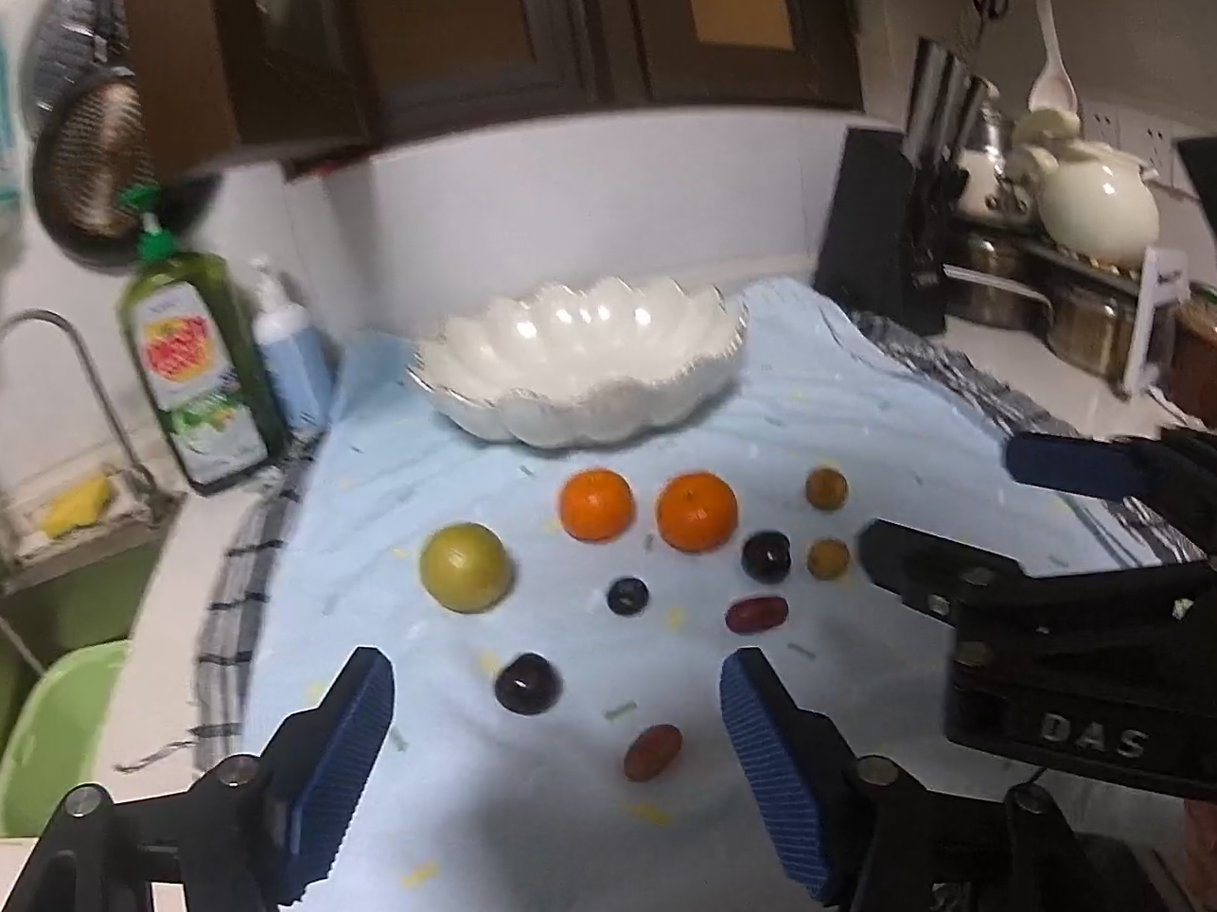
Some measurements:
Query: Regardless of apparent size in the photo, which is smaller, the small dark fruit at <528, 683> or the yellow-green fruit at <466, 564>?
Result: the small dark fruit
Query: To get the small dark fruit at <528, 683> over to the white scalloped bowl at <608, 363>, would it have to move closer to the camera or farther from the camera?
Result: farther
Query: The white scalloped bowl at <608, 363> stays put; to reach it, must the yellow-green fruit at <466, 564> move farther from the camera or closer to it?
Result: farther
